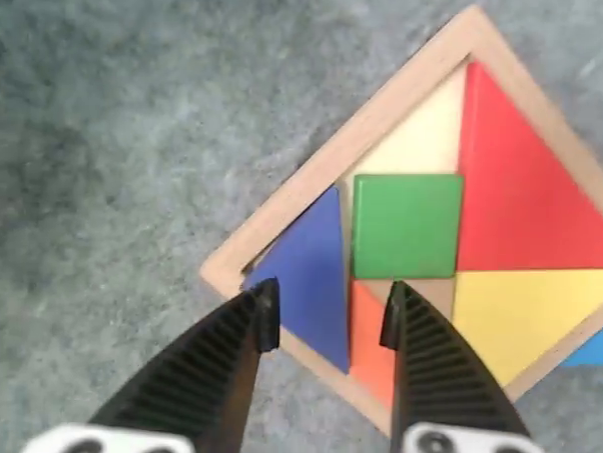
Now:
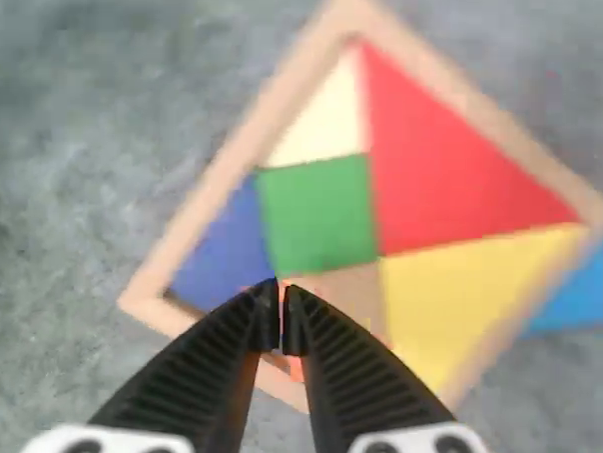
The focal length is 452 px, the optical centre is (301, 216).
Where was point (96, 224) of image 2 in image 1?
[190, 187]
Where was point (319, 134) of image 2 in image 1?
[420, 141]
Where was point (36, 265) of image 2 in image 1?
[124, 215]
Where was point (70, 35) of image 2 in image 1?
[207, 3]
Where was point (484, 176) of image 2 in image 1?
[566, 209]
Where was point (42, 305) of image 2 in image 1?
[120, 255]
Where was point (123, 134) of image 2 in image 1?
[235, 106]
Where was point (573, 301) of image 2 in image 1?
out of view
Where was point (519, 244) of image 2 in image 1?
[583, 279]
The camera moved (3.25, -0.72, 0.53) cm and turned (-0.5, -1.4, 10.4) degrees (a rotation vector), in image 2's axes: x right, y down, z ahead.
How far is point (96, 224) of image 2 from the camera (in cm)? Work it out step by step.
Match in image 1: (190, 187)
Lens distortion: small
With the camera's turn undone = (190, 187) rotated by (0.5, 1.4, -10.4) degrees = (198, 203)
Disparity in x = 198 - 96 = 102 px
Pixels from centre = 198 - 301 = -103 px
Depth = (focal length * move right - pixels from centre * move ahead) / disparity = (452 * 3.25 - (-103) * 0.53) / 102 = (1469 - (-54.59)) / 102 = 1523.59 / 102 = 14.9 cm
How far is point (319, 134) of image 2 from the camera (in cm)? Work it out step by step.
Match in image 1: (420, 141)
Lens distortion: small
With the camera's turn undone = (420, 141) rotated by (0.5, 1.4, -10.4) degrees = (416, 115)
Disparity in x = 416 - 319 = 97 px
Pixels from centre = 416 - 301 = 115 px
Depth = (focal length * move right - pixels from centre * move ahead) / disparity = (452 * 3.25 - 115 * 0.53) / 97 = (1469 - 60.95) / 97 = 1408.05 / 97 = 14.5 cm
